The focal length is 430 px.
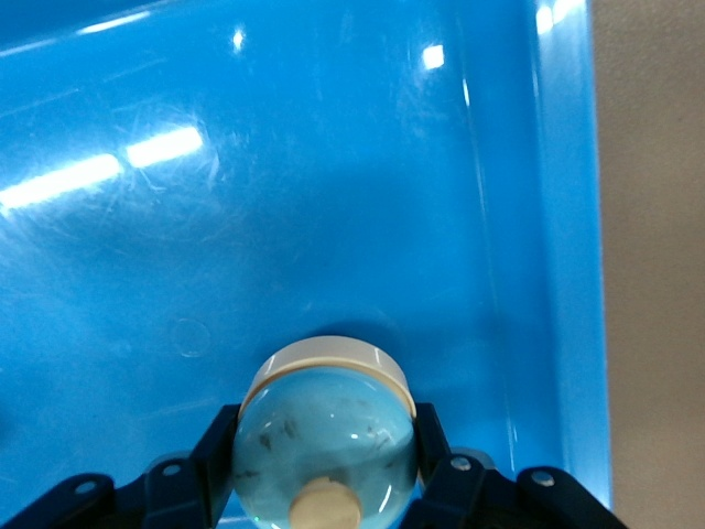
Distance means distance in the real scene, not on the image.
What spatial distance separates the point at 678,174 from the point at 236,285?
153mm

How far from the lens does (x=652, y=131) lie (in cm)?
13.3

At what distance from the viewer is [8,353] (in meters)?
0.17

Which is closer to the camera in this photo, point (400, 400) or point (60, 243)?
point (400, 400)

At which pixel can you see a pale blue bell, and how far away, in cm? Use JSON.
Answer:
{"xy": [326, 424], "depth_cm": 11.8}

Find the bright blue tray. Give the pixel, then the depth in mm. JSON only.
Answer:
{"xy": [331, 166], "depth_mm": 139}

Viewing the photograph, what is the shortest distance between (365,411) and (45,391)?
0.14 m

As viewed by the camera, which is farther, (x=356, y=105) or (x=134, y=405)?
(x=134, y=405)

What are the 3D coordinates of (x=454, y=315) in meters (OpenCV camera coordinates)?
(0.035, 0.018, 0.152)

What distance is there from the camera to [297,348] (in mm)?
142

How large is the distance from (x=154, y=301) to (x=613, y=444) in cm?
18.7

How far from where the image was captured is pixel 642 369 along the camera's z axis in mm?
157

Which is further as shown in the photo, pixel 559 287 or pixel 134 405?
pixel 134 405

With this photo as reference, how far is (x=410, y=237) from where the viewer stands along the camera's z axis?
145 mm

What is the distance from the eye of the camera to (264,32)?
0.422 ft

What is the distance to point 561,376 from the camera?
126mm

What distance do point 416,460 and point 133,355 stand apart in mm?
114

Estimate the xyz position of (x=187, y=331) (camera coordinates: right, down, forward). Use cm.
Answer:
(-6.3, 2.5, 16.1)

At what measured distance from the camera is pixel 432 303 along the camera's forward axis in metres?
0.15
